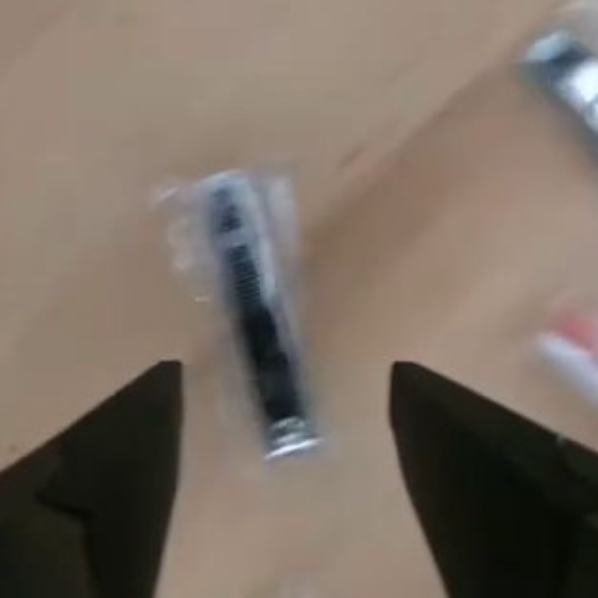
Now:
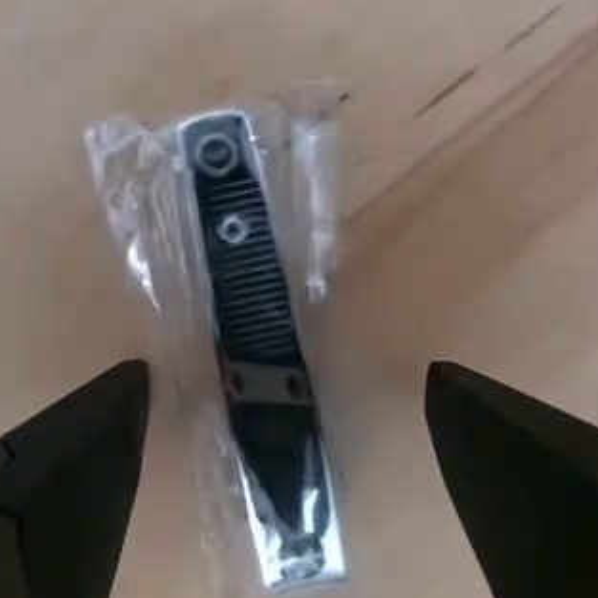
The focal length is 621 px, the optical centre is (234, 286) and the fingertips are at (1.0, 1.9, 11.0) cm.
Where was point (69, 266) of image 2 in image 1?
[140, 268]
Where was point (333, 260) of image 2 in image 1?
[298, 256]
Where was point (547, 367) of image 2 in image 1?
[427, 319]
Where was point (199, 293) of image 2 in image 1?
[219, 279]
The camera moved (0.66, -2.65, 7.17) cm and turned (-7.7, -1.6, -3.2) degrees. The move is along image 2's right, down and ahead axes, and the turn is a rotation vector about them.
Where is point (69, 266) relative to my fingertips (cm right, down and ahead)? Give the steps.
In image 1: (140, 268)
Lens distortion: small
Corrected for the turn = (140, 268) rotated by (7.7, 1.6, 3.2) degrees = (160, 179)
Shift in x = 160 - 69 = 91 px
Pixels from centre = 160 - 234 = -74 px
Depth = (focal length * move right - pixels from centre * move ahead) / shift = (621 * 0.66 - (-74) * 7.17) / 91 = (409.86 - (-530.58)) / 91 = 940.44 / 91 = 10.3 cm
Right of the camera = (x - centre x) * depth / focal length = (69 - 234) * 10.3 / 621 = -2.7 cm
Down from the camera = (y - centre y) * depth / focal length = (266 - 286) * 10.3 / 621 = -0.3 cm
From the fingertips = (right, down, depth) - fingertips = (-2.7, -0.3, 10.3) - (1.0, 1.9, 11.0) = (-3.7, -2.2, -0.7) cm
Is that point where the fingertips would close? no
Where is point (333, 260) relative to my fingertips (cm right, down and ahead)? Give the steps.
In image 1: (298, 256)
Lens distortion: small
Corrected for the turn = (298, 256) rotated by (7.7, 1.6, 3.2) degrees = (321, 175)
Shift in y = 175 - 260 = -85 px
Pixels from centre = 175 - 286 = -111 px
Depth = (focal length * move down - pixels from centre * move ahead) / shift = (621 * (-2.65) - (-111) * 7.17) / (-85) = (-1645.65 - (-795.87)) / (-85) = -849.78 / (-85) = 10.0 cm
Right of the camera = (x - centre x) * depth / focal length = (333 - 234) * 10.0 / 621 = 1.6 cm
Down from the camera = (y - centre y) * depth / focal length = (260 - 286) * 10.0 / 621 = -0.4 cm
From the fingertips = (right, down, depth) - fingertips = (1.6, -0.4, 10.0) - (1.0, 1.9, 11.0) = (0.6, -2.3, -1.0) cm
Is that point where the fingertips would close? no
